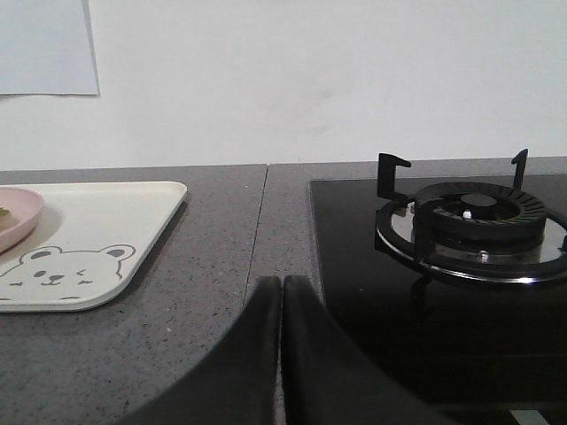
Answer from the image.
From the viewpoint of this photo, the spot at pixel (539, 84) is 25.8 inches away.
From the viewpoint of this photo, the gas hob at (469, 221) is 14.9 inches away.
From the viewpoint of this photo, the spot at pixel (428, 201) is 16.0 inches away.
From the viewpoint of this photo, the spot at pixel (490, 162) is 26.5 inches away.
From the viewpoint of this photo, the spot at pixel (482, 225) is 14.7 inches away.
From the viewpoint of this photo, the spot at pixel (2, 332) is 12.2 inches away.
